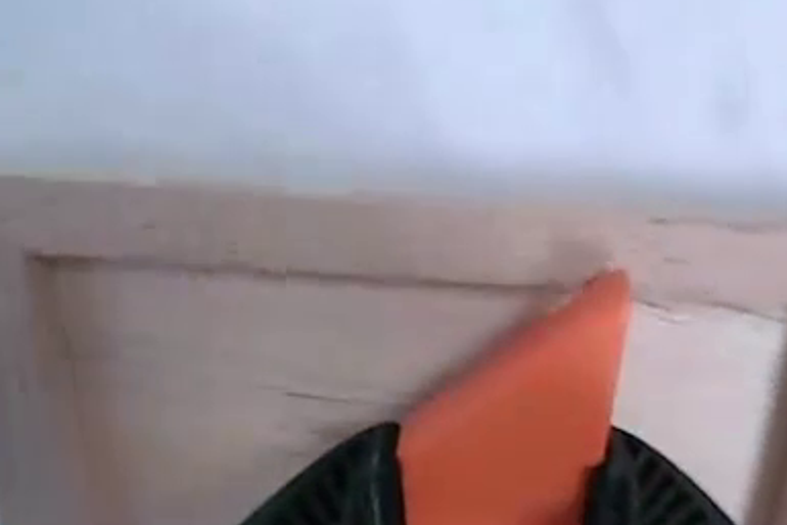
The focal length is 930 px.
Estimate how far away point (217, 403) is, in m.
0.146
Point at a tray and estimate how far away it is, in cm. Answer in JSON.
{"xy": [436, 207], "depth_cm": 12.5}
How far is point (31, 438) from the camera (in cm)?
14.5
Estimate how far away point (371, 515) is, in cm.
12.0
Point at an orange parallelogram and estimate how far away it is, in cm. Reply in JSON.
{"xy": [505, 483], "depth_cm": 12.7}
